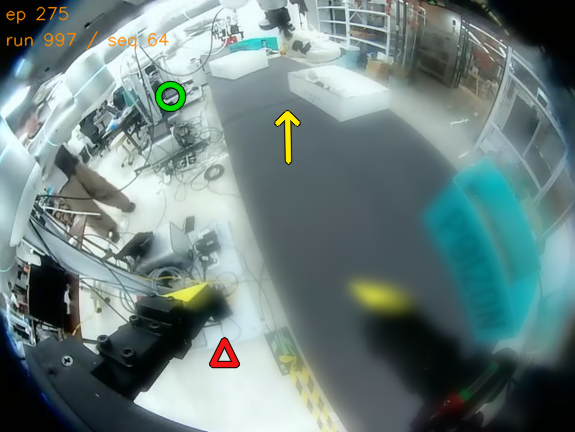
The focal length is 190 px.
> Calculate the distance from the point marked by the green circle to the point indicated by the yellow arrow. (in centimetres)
301.0
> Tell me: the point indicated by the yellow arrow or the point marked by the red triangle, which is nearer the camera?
point indicated by the yellow arrow
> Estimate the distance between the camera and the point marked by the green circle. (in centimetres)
233.1
